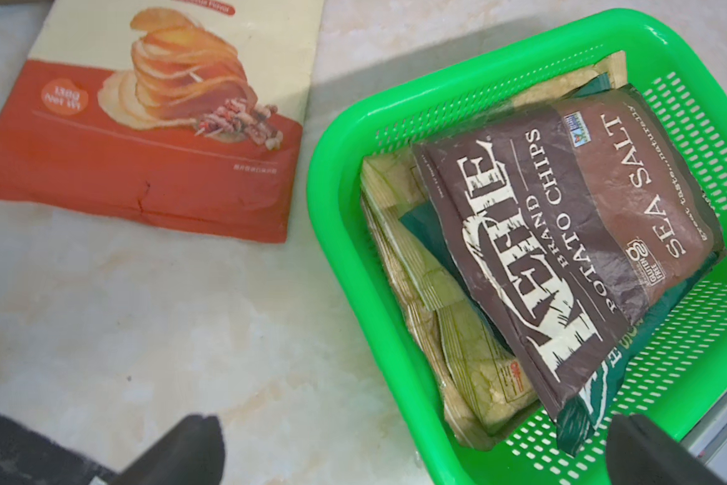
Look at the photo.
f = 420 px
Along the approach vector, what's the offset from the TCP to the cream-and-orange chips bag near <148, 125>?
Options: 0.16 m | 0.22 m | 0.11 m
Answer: 0.22 m
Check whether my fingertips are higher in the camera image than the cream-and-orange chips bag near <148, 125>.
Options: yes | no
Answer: no
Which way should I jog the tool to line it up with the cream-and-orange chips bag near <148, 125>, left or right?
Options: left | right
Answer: left
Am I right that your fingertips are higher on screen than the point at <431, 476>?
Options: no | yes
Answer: yes
